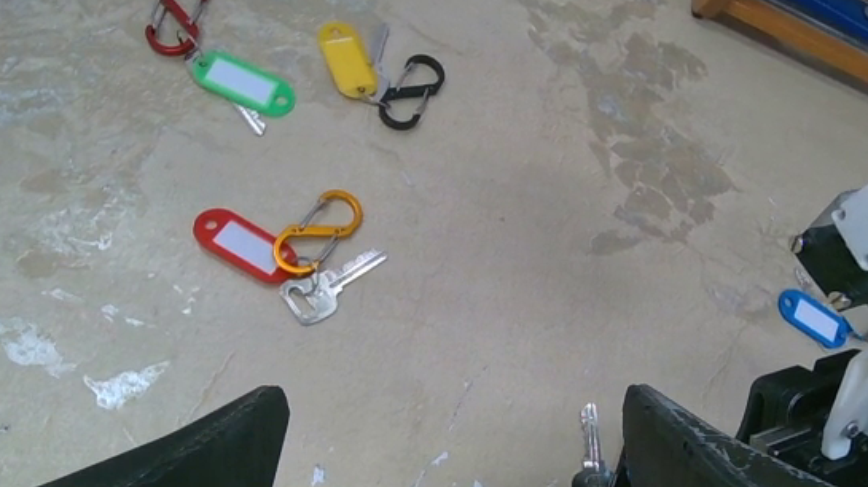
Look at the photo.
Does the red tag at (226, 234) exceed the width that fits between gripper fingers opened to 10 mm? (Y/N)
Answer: Y.
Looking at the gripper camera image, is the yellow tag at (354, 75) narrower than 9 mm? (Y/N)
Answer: N.
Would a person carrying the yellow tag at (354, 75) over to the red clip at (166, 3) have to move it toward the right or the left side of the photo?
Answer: left
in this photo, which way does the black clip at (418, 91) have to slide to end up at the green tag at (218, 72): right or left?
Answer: left
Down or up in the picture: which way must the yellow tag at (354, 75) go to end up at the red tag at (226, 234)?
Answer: down
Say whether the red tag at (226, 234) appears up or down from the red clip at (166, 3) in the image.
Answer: down
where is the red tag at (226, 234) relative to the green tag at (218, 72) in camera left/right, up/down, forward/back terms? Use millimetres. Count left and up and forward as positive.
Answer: -14, -82, -22
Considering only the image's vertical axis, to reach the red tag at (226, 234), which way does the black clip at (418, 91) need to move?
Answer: down
